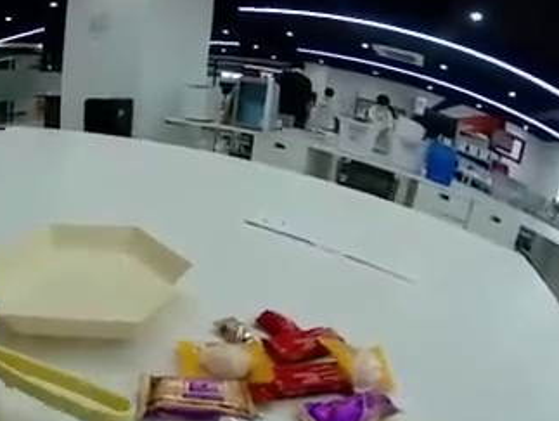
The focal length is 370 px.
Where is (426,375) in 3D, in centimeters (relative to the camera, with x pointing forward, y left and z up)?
(32.5, -16.1, -15.2)

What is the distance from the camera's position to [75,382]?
163mm

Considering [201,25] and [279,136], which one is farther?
[201,25]

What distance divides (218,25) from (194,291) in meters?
6.104

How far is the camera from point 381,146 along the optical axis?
255.8 centimetres

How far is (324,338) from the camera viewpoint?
0.316 metres

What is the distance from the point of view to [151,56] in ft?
9.253

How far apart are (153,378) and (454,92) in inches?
293.67

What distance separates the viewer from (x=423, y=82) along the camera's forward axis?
6415mm

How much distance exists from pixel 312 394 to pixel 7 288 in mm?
301

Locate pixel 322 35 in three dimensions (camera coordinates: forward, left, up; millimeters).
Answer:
(6119, -982, 3155)

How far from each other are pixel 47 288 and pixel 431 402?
391mm

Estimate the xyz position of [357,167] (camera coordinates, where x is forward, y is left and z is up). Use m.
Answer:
(3.402, -0.748, 0.417)

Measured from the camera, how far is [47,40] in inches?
121.30

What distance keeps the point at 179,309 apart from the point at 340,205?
2.075 ft

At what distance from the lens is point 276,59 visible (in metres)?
6.406

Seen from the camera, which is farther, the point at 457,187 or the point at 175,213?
the point at 457,187

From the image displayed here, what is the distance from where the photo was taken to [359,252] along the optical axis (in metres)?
0.611

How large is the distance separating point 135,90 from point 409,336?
2.997 metres

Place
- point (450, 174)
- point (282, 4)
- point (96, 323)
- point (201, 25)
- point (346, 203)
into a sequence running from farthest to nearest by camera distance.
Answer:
point (282, 4), point (201, 25), point (450, 174), point (346, 203), point (96, 323)

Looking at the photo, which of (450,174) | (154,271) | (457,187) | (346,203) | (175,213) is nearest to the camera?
(154,271)

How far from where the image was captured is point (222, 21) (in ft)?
17.729

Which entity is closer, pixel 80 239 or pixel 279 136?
pixel 80 239
